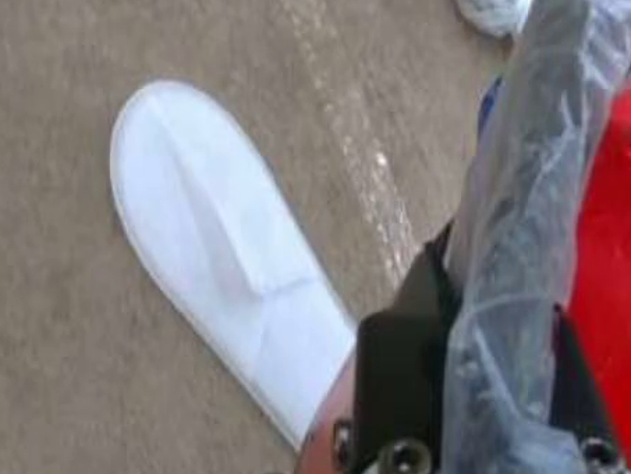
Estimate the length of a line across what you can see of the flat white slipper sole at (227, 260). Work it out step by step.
True size ≈ 10.5 cm
Endpoints: (170, 302), (291, 215)
Size in pixels = √((291 - 170)² + (302 - 215)²) = 149 px
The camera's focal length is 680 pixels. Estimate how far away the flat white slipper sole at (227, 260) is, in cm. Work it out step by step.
Distance = focal length · true size / size in pixels = 680 · 10.5 / 149 = 47.9 cm
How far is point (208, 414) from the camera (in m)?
0.452
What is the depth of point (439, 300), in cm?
11.9
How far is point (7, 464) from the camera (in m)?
0.380
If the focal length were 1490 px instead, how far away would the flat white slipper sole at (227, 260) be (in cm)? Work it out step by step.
Distance = focal length · true size / size in pixels = 1490 · 10.5 / 149 = 105.0 cm
